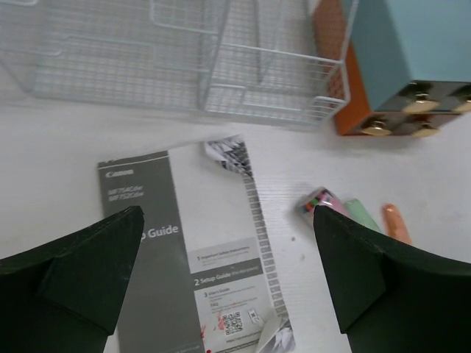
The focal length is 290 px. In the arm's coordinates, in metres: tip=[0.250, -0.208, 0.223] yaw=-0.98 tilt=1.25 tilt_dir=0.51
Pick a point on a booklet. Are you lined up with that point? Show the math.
Booklet: at (184, 243)
Where the gripper would land if lowered straight down: (191, 253)
Error right in the picture ≈ -0.008 m
Error up in the picture ≈ 0.013 m
Picture right, in the arm's axes = (cos(yaw), sin(yaw)) = (cos(-0.98), sin(-0.98)) = (0.557, -0.830)
Picture up, in the arm's axes = (-sin(yaw), cos(yaw)) = (0.830, 0.557)
Move = error right × picture right + error up × picture up = -0.008 × (0.557, -0.830) + 0.013 × (0.830, 0.557) = (0.006, 0.014) m
New position = tip + move = (0.250, -0.208) + (0.006, 0.014) = (0.256, -0.194) m
Distance to move = √(0.006² + 0.014²) = 0.015 m
Lined up (within 0.02 m)? 0.015 < 0.02, so yes
